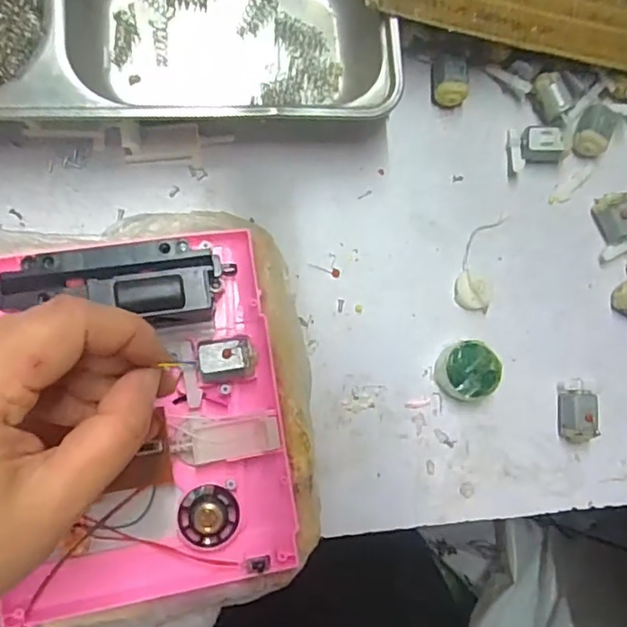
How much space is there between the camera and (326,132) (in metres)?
0.34

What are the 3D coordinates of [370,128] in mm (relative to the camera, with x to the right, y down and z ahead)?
(34, -110, 344)

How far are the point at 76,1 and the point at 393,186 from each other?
19.2 centimetres

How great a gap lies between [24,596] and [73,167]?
0.21 meters

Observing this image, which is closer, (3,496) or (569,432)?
(3,496)

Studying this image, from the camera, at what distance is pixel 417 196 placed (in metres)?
0.34

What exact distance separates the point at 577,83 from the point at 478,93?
58mm

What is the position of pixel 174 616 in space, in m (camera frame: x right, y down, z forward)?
(-0.065, 0.142, 0.272)

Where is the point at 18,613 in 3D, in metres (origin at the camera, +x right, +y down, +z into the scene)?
(-0.128, 0.130, 0.252)

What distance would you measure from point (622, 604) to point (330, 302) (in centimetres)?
68.8

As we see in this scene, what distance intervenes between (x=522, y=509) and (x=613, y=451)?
6.9 centimetres

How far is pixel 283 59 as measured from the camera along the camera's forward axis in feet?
1.08

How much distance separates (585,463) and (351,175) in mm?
219

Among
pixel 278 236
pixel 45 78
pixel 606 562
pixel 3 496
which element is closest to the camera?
pixel 3 496

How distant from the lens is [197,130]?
1.053ft

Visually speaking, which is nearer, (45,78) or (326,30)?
(45,78)

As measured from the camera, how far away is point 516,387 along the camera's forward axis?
340 millimetres

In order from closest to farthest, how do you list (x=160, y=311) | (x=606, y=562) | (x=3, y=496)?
(x=3, y=496) < (x=160, y=311) < (x=606, y=562)

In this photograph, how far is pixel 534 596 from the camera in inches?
32.58

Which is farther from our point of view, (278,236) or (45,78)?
(278,236)

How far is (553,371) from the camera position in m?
0.35

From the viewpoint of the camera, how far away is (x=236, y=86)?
1.063 feet

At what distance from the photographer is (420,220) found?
343 millimetres
